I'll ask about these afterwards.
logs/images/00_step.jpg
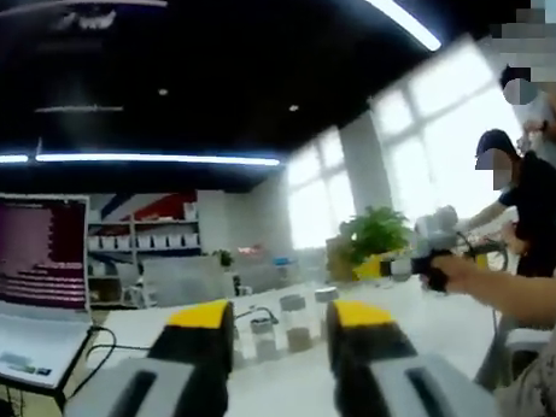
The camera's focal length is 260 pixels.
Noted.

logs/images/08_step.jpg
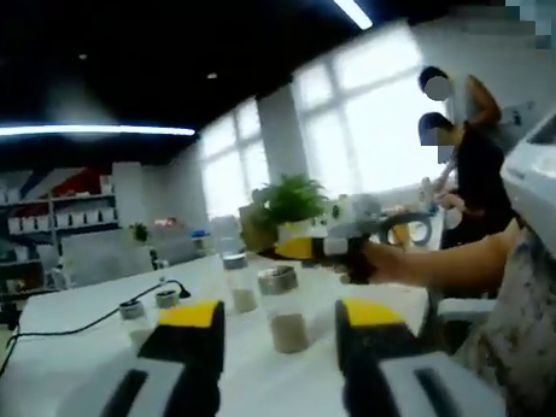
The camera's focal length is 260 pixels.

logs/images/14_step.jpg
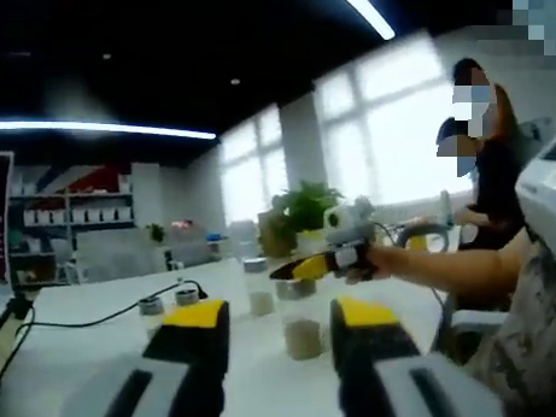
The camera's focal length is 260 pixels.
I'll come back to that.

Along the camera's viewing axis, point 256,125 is three hundred ninety-three centimetres out.
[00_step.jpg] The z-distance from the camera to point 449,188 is two hundred eighteen centimetres.
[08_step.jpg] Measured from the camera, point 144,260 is two hundred fifty-six centimetres away.
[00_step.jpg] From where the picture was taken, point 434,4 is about one hundred fifty-one centimetres away.
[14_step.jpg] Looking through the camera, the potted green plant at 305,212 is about one hundred seventeen centimetres away.
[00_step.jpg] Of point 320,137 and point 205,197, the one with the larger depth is point 205,197.
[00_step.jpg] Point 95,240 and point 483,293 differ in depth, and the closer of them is point 483,293.
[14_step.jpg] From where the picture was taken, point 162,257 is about two hundred sixty-eight centimetres away.
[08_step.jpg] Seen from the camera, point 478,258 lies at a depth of twenty-nine centimetres.
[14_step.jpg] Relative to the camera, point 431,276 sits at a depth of thirty-four centimetres.
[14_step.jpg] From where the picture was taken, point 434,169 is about two hundred thirteen centimetres away.
